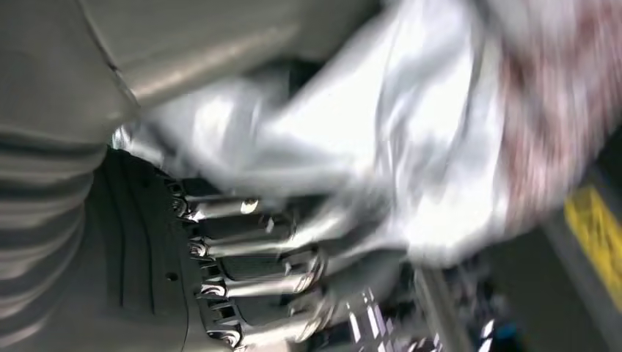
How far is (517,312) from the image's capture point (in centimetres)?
26.6

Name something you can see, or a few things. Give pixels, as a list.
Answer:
- parcel [411,147]
